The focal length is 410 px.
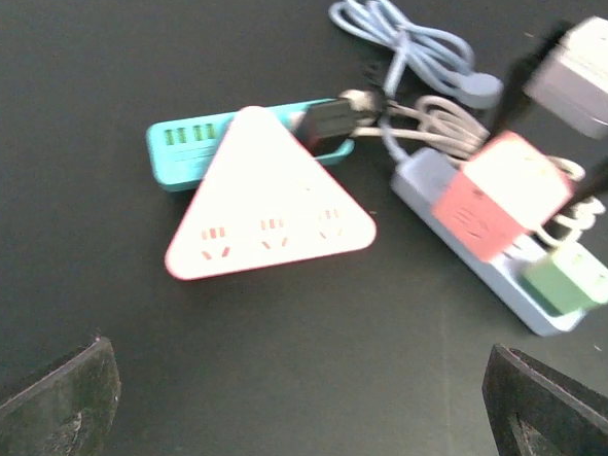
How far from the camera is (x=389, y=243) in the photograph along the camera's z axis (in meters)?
0.334

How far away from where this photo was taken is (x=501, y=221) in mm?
269

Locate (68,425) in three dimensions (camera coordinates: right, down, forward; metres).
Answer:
(-0.047, 0.040, 0.079)

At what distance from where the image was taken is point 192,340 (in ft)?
0.927

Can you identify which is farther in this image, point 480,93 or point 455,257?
point 480,93

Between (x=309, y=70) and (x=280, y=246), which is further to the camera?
(x=309, y=70)

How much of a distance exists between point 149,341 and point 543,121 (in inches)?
16.84

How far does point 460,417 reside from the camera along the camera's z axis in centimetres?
27.8

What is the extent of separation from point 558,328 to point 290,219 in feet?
0.688

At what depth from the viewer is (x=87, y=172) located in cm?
33.4

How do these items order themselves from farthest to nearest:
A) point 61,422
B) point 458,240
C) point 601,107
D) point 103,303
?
point 458,240
point 103,303
point 601,107
point 61,422

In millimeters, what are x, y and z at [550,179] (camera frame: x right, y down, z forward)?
(166, -33, 272)

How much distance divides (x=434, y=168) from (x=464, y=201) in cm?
6.4

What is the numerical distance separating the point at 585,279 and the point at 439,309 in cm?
9.8

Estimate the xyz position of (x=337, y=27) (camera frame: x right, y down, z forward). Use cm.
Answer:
(3.8, -22.5, 45.1)

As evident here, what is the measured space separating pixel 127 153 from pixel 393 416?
11.70 inches

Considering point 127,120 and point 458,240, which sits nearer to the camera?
point 458,240

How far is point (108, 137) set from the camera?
1.154 feet

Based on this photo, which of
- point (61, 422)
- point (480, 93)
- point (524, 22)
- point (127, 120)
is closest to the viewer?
point (61, 422)

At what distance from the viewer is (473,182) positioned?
0.268 metres

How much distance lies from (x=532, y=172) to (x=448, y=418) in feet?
0.584

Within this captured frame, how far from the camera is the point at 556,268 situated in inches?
10.65

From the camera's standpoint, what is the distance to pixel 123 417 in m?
0.256
